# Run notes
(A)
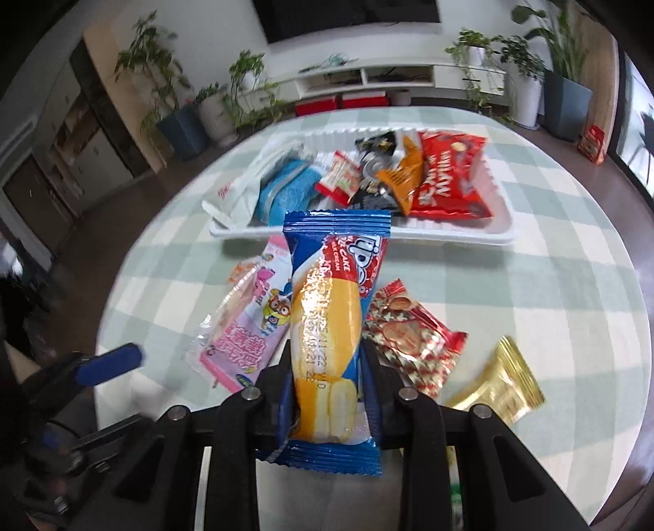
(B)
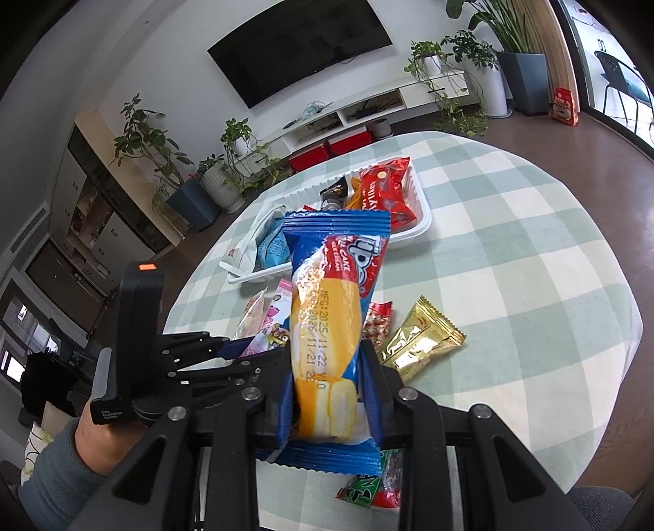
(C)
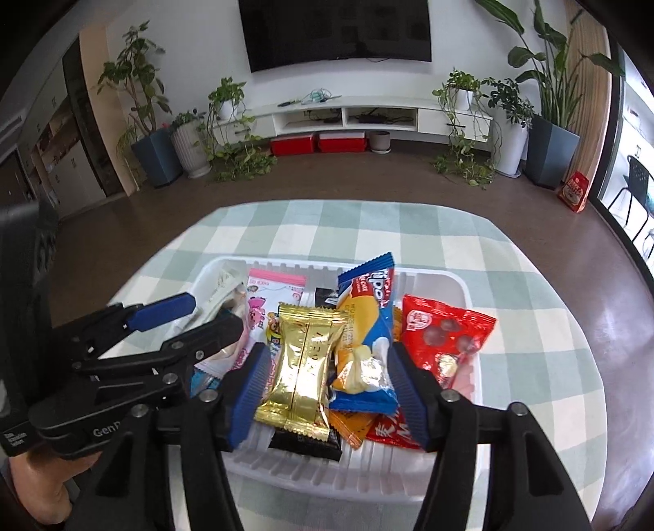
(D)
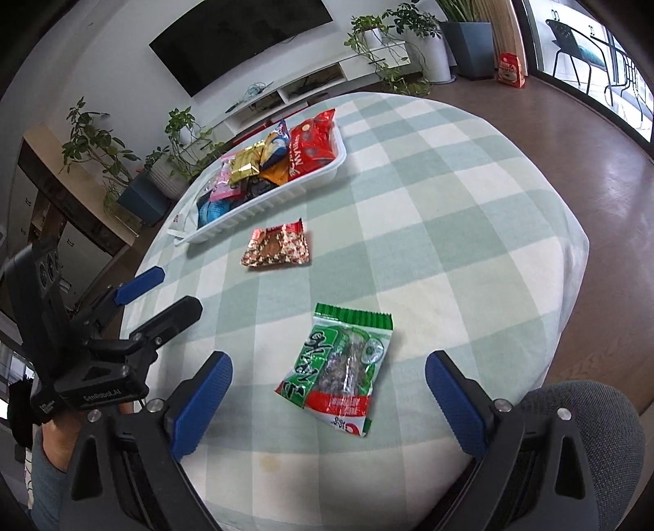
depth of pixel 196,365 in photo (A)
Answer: 6.8 inches or so.
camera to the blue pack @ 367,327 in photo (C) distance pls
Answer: Depth: 6.6 inches.
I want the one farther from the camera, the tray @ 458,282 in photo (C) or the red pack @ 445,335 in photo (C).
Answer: The tray sits farther back.
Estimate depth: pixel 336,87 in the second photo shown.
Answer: I'd estimate 62.7 inches.
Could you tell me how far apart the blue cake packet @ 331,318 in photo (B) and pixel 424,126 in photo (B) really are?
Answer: Close to 80.9 inches.
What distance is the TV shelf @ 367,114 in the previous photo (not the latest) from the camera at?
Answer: Close to 59.9 inches.
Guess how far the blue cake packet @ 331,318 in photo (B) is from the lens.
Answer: The camera is 3.9 inches from the blue cake packet @ 331,318 in photo (B).
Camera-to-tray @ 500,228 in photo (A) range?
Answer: Approximately 6.1 inches.
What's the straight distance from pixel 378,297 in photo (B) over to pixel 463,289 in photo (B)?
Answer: The distance is about 3.1 inches.
